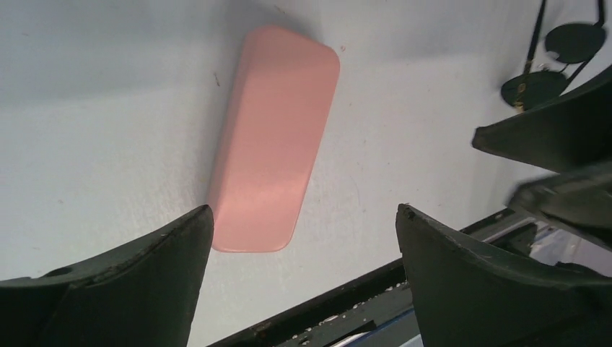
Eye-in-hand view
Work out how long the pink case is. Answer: 16.0 cm
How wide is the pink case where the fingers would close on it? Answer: 7.0 cm
